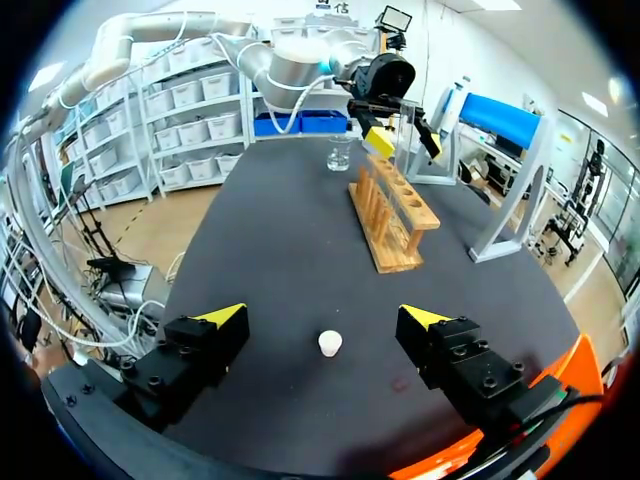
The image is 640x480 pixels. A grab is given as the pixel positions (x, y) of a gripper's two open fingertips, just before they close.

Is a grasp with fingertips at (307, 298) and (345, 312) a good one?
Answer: No

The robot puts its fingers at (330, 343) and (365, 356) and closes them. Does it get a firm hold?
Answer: No

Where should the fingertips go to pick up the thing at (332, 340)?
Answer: [[309, 345], [350, 347]]

